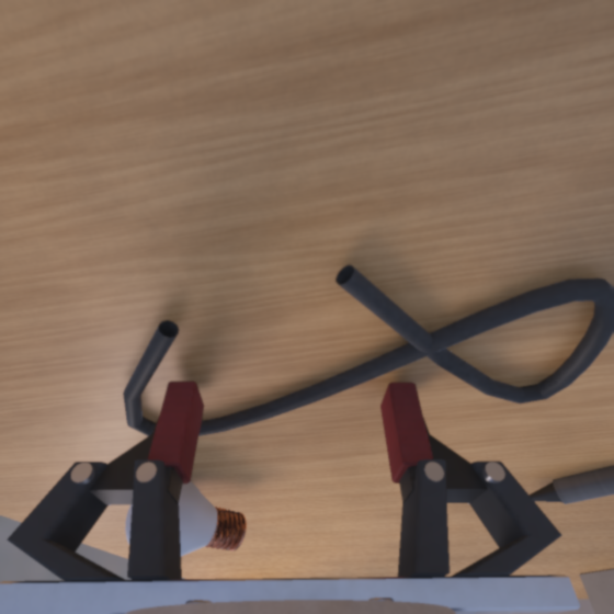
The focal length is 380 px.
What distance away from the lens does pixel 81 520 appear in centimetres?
9.1

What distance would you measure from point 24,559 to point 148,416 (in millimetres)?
405

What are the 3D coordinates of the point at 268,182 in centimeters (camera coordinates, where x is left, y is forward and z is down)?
(0.7, 6.7, -2.2)

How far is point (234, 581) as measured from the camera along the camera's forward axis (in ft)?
0.263

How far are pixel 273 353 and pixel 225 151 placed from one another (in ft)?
0.188

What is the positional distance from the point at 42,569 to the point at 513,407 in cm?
50.6

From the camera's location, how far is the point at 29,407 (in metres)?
0.127

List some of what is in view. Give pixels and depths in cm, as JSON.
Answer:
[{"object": "bulb", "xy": [204, 523], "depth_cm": 16.5}]

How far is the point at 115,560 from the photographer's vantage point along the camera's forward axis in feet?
1.662

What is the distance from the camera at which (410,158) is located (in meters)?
0.064

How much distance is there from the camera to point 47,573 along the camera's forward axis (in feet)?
1.333

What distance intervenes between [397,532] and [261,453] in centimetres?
15.9

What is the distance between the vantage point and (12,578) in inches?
14.52

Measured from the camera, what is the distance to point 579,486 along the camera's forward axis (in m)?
0.169

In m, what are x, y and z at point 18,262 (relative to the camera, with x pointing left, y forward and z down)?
(0.061, 0.080, -0.009)
